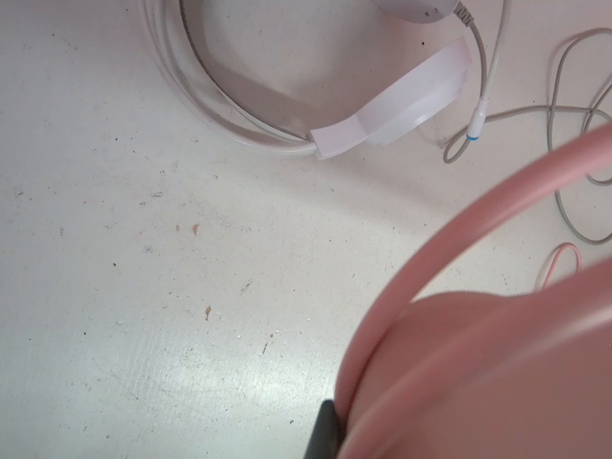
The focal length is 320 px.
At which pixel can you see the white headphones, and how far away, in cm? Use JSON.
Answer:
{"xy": [398, 112], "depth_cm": 20.4}

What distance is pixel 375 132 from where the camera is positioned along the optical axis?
0.723 ft

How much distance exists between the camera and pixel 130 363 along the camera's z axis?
0.259m

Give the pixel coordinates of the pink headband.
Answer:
(539,184)

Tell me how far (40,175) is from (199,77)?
0.123 metres

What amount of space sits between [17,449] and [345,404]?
0.285 m

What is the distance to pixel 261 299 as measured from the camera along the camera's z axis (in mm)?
279

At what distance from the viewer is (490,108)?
32.1cm

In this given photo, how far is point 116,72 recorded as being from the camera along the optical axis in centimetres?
24.3

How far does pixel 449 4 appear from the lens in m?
0.233

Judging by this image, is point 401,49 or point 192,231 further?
point 401,49

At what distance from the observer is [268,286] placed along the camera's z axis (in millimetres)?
279

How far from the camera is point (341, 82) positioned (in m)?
0.281

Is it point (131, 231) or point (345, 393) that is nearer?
point (345, 393)

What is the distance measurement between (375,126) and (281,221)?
0.108 m

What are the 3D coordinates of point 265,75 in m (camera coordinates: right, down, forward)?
(-0.031, -0.115, 0.266)

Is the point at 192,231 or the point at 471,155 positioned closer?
the point at 192,231

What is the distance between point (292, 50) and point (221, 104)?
7.2 cm

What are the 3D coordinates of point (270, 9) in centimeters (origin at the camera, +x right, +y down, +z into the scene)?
(-2.6, -16.3, 26.3)
